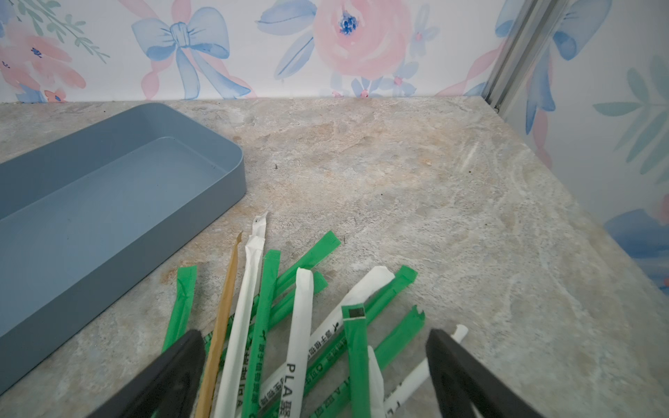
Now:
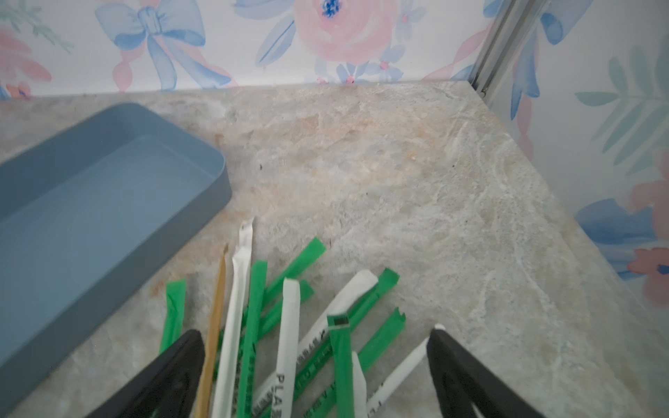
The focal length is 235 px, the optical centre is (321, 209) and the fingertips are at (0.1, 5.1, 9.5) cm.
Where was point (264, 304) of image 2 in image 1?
[275, 295]
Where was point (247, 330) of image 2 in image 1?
[257, 317]
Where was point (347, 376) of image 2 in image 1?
[363, 372]
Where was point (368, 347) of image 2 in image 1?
[384, 345]
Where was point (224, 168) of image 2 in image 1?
[241, 161]
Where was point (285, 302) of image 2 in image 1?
[298, 291]
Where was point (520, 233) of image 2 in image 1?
[544, 238]
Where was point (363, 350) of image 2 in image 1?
[379, 348]
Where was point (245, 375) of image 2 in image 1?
[254, 363]
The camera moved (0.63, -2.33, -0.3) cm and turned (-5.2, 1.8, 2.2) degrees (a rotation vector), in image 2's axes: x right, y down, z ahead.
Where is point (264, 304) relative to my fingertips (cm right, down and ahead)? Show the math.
In image 1: (275, 295)
Lens distortion: small
Without the rotation = (275, 295) rotated by (5.2, -1.8, -2.2) degrees = (272, 274)
Parallax in y = 274 − 304 = -30 px
Pixels from centre = 274 − 209 = 65 px
Depth = (focal length × move down − pixels from centre × move ahead) / parallax = (235 × (-2.33) − 65 × (-0.3)) / (-30) = (-547.55 − (-19.5)) / (-30) = -528.05 / (-30) = 17.6 cm
Right of the camera ≈ -4.2 cm
Down from the camera ≈ 6.7 cm
From the fingertips = (right, down, depth) − fingertips = (-4.2, 6.7, 17.6) − (0.1, 5.1, 9.5) = (-4.3, 1.6, 8.1) cm
Would closing now pinch that exact spot? no
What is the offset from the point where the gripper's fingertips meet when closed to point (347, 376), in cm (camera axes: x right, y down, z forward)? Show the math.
In image 1: (363, 372)
Lens distortion: small
Without the rotation = (363, 372) rotated by (5.2, -1.8, -2.2) degrees = (359, 340)
Parallax in y = 340 − 376 = -36 px
Pixels from centre = 340 − 209 = 131 px
Depth = (focal length × move down − pixels from centre × move ahead) / parallax = (235 × (-2.33) − 131 × (-0.3)) / (-36) = (-547.55 − (-39.3)) / (-36) = -508.25 / (-36) = 14.1 cm
Right of the camera ≈ 1.6 cm
Down from the camera ≈ 9.4 cm
From the fingertips = (right, down, depth) − fingertips = (1.6, 9.4, 14.1) − (0.1, 5.1, 9.5) = (1.5, 4.3, 4.6) cm
Would closing now pinch that exact spot? no
